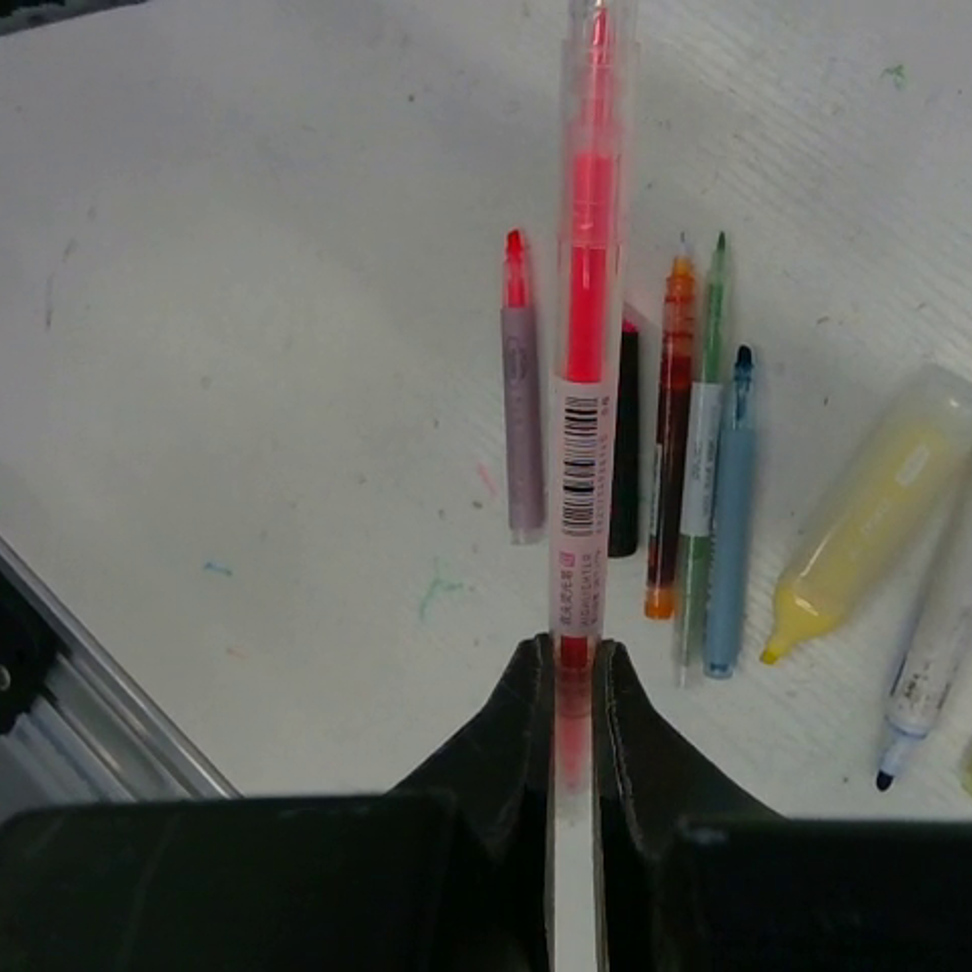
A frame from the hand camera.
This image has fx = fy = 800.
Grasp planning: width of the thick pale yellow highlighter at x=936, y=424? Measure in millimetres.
26

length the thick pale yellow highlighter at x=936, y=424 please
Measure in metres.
0.102

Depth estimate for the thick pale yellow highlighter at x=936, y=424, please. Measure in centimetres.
22.2

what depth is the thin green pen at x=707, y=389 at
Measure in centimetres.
24.5

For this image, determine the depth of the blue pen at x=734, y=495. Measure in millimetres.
247

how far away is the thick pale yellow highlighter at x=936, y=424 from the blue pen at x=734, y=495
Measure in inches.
2.4

